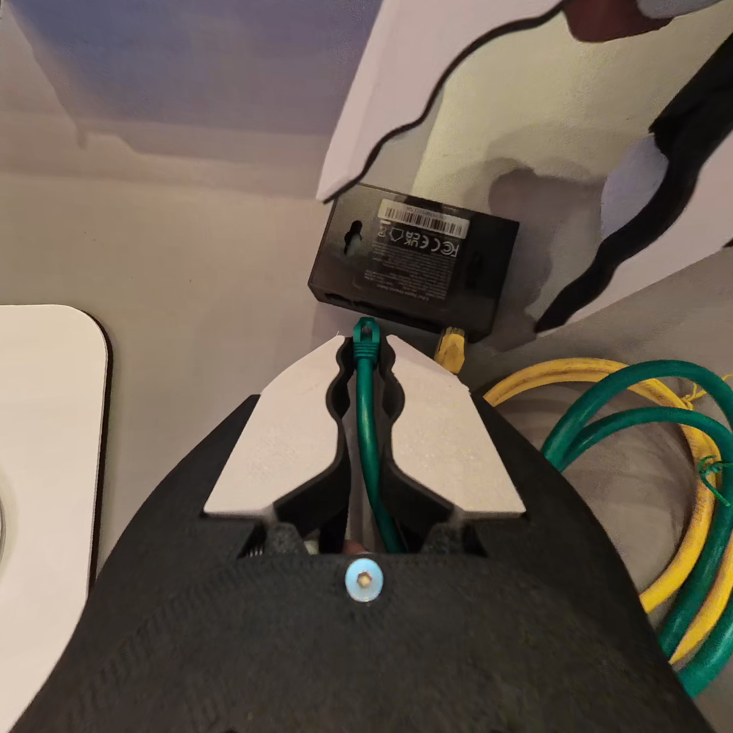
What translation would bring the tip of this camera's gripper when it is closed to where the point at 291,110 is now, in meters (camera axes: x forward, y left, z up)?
(0.028, 0.042, 0.132)

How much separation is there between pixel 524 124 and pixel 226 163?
0.163m

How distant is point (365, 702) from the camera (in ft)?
0.124

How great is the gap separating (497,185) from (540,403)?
11.5 centimetres

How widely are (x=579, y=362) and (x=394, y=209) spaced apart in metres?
0.107

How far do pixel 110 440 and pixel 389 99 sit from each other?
18.9 cm

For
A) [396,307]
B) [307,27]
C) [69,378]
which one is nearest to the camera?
[396,307]

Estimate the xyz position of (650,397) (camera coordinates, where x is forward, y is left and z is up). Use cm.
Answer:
(13.9, -12.8, -1.4)

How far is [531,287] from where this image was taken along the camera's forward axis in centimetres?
15.6

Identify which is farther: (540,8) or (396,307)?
(396,307)

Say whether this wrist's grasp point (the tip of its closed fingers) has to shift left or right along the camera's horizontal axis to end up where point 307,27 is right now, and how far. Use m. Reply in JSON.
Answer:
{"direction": "left", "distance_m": 0.034}

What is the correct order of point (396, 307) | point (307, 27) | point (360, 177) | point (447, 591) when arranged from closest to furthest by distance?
point (447, 591) → point (360, 177) → point (396, 307) → point (307, 27)

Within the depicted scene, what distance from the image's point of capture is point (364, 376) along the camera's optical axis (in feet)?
0.378

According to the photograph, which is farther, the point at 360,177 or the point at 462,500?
the point at 360,177

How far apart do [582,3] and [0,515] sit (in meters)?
0.304

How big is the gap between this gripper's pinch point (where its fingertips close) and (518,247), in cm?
9.5

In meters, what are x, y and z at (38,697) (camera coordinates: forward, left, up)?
(0.041, 0.044, -0.044)

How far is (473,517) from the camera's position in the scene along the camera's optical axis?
0.203ft

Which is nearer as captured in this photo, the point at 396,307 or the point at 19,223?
the point at 396,307

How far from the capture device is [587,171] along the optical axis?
0.161 m

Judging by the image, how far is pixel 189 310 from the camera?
16.1 cm

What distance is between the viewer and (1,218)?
0.170 meters

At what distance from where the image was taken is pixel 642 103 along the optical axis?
0.164 meters

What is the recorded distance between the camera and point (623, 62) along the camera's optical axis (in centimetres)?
16.6

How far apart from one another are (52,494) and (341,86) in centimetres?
26.0

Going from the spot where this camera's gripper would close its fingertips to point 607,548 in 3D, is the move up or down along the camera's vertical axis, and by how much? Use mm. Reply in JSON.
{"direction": "down", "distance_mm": 44}

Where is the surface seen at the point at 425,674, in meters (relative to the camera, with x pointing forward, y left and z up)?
(0.040, -0.008, -0.040)
